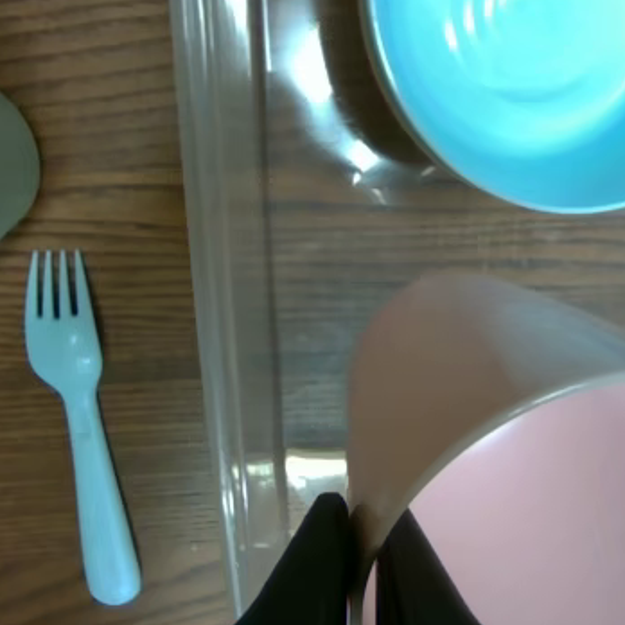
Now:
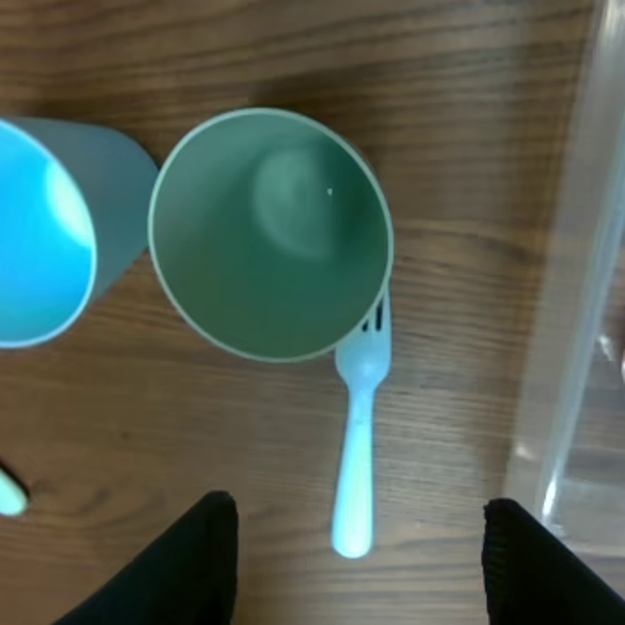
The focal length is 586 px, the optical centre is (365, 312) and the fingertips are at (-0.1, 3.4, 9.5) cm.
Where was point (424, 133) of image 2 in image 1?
[80, 63]
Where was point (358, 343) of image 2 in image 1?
[54, 338]
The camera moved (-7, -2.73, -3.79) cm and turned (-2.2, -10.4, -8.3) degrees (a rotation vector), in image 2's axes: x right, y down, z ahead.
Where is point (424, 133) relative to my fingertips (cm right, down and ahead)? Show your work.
In image 1: (80, 63)
Lens distortion: small
Corrected for the turn = (80, 63) rotated by (2.2, 10.4, 8.3) degrees = (236, 23)
Parallax in x = 236 - 424 = -188 px
Pixels from centre = 236 - 365 = -129 px
Depth = (focal length * move right - pixels from centre * move ahead) / parallax = (586 * (-7) - (-129) * (-3.79)) / (-188) = (-4102 - 488.91) / (-188) = -4590.91 / (-188) = 24.4 cm
Right of the camera = (x - centre x) * depth / focal length = (424 - 365) * 24.4 / 586 = 2.5 cm
Down from the camera = (y - centre y) * depth / focal length = (133 - 312) * 24.4 / 586 = -7.5 cm
Offset = (right, down, depth) - fingertips = (2.5, -7.5, 24.4) - (-0.1, 3.4, 9.5) = (2.6, -10.9, 14.9) cm
Between the fingers? no
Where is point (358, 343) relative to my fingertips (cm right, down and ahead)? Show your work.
In image 1: (54, 338)
Lens distortion: small
Corrected for the turn = (54, 338) rotated by (2.2, 10.4, 8.3) degrees = (180, 280)
Parallax in x = 180 - 358 = -178 px
Pixels from centre = 180 - 365 = -185 px
Depth = (focal length * move right - pixels from centre * move ahead) / parallax = (586 * (-7) - (-185) * (-3.79)) / (-178) = (-4102 - 701.15) / (-178) = -4803.15 / (-178) = 27.0 cm
Right of the camera = (x - centre x) * depth / focal length = (358 - 365) * 27.0 / 586 = -0.3 cm
Down from the camera = (y - centre y) * depth / focal length = (343 - 312) * 27.0 / 586 = 1.4 cm
Offset = (right, down, depth) - fingertips = (-0.3, 1.4, 27.0) - (-0.1, 3.4, 9.5) = (-0.2, -2.0, 17.5) cm
Between the fingers? no
